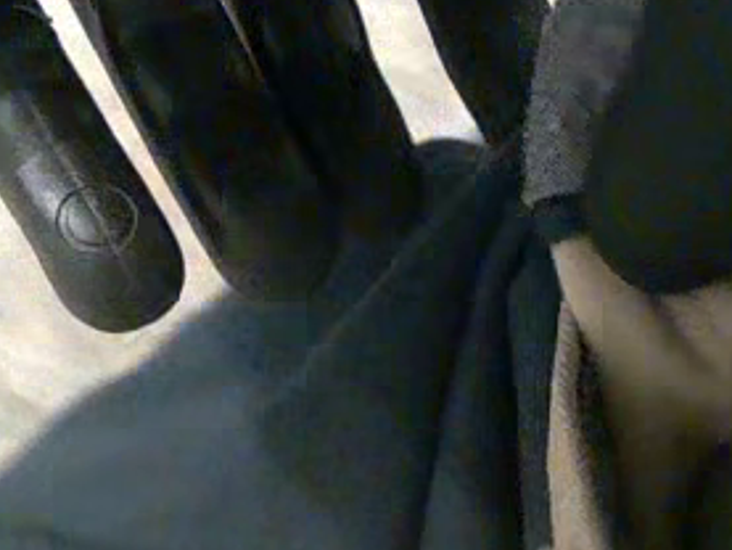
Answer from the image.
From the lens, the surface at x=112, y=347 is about 463 mm away.
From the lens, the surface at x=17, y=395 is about 459 mm away.
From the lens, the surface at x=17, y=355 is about 459 mm away.
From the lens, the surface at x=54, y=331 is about 460 mm away.
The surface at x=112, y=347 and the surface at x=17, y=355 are 41 mm apart.
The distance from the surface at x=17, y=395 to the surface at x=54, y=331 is 32 mm.
